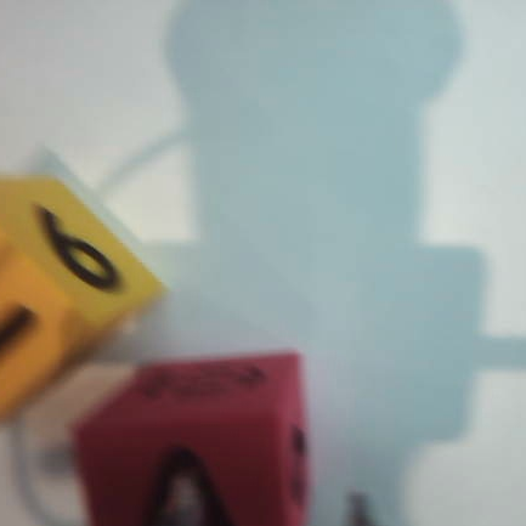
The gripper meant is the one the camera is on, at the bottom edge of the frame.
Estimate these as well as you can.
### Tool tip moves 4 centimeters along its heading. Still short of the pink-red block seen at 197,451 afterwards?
No

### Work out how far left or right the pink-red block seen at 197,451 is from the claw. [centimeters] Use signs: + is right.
-2.1

